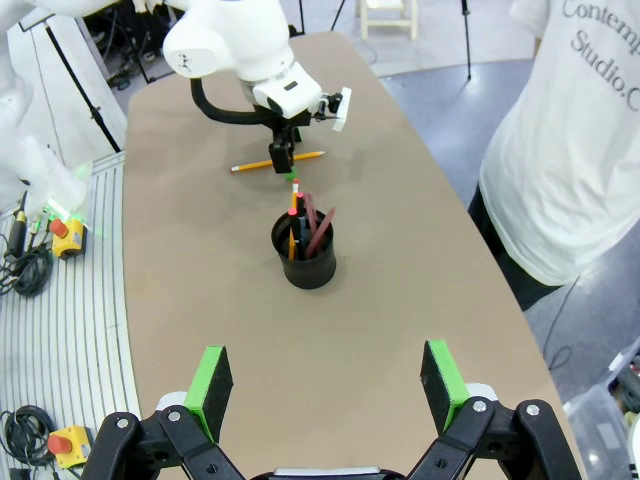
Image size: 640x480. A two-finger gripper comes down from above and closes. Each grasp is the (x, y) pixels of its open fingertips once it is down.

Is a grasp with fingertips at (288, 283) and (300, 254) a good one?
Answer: Yes

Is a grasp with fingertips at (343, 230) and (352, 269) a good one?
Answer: No

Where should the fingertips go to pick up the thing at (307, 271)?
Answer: [[282, 274], [336, 244]]

